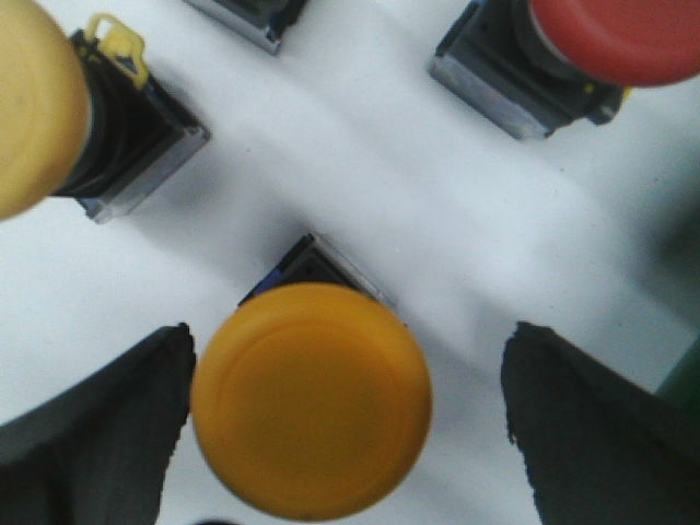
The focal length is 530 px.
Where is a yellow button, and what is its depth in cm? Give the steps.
Position in the image: (312, 399)
Edges: (207, 349), (418, 455)
Span in pixels = sqrt((418 - 207)^2 + (455 - 349)^2) = 236 px
Physical span: about 3.8 cm
Depth = focal length * physical span / span in pixels = 530 * 3.8 / 236 = 8.5 cm
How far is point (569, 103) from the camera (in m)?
0.118
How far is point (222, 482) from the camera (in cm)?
8.7
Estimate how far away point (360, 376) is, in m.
0.083
